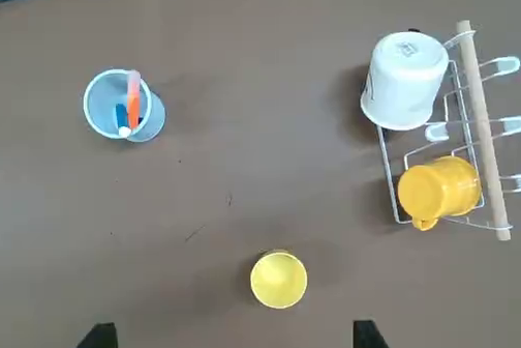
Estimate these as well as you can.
tool tip to the yellow cup seen at (278, 279) along axis: 41.2 centimeters
the yellow cup seen at (278, 279) lateral side: right
